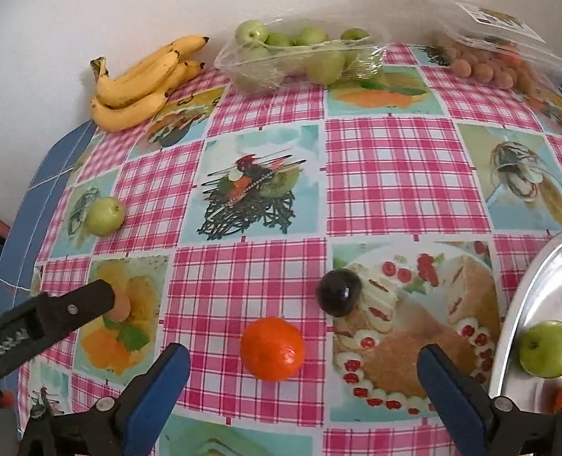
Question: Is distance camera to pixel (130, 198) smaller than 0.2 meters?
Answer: No.

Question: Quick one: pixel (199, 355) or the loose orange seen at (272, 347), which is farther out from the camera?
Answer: Pixel (199, 355).

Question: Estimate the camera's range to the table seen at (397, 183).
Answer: Around 0.192 meters.

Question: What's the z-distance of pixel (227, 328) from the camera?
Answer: Around 0.172 meters.

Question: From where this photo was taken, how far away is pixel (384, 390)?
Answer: Around 0.129 meters.

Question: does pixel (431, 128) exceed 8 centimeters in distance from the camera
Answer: Yes.

